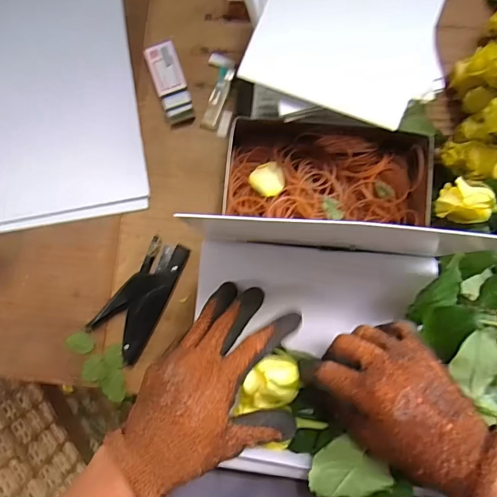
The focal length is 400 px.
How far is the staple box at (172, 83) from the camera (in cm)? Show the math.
Endpoints: (157, 44), (183, 123)
True size: about 11.0 cm
Apparent size = sqrt((183 - 157)^2 + (123 - 44)^2) = 83 px
Distance from the camera = focal length * true size / apparent size = 400 * 11.0 / 83 = 53.0 cm
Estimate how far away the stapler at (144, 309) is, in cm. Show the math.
Endpoints: (157, 236), (126, 366)
True size: about 16.4 cm
Apparent size = sqrt((157 - 126)^2 + (366 - 236)^2) = 134 px
Distance from the camera = focal length * true size / apparent size = 400 * 16.4 / 134 = 49.0 cm
